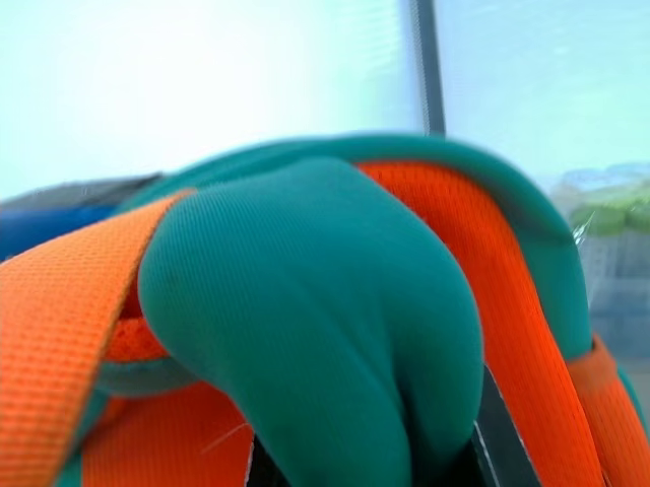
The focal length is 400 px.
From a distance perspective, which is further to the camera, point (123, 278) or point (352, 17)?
point (352, 17)

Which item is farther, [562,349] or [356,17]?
[356,17]

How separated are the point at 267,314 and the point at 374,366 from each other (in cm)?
1.7

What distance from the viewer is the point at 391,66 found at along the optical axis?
82.2cm

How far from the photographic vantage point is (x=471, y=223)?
0.091 metres

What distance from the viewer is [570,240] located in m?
0.099

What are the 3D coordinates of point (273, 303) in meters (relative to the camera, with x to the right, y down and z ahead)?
(-0.007, 0.009, 0.057)

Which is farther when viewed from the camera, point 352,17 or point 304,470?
point 352,17

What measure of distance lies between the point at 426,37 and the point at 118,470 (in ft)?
2.900

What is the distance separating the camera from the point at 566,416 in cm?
8.9

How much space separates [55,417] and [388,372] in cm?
5.6

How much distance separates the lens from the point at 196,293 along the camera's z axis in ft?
0.188

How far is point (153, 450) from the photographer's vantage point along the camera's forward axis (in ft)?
0.316

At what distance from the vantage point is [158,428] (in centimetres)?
9.6

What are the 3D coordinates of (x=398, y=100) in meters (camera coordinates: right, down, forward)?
(0.165, -0.299, 0.839)

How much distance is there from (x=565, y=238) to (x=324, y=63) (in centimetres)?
82.4

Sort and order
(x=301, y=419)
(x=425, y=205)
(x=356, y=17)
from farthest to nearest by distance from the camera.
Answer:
(x=356, y=17)
(x=425, y=205)
(x=301, y=419)

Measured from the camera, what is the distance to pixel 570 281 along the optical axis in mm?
101

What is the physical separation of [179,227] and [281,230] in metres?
0.016

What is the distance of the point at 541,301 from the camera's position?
0.099m

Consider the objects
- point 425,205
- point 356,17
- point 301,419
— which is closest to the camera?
point 301,419

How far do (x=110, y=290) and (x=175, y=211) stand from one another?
0.054ft

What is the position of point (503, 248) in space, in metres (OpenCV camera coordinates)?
(0.042, 0.001, 0.091)
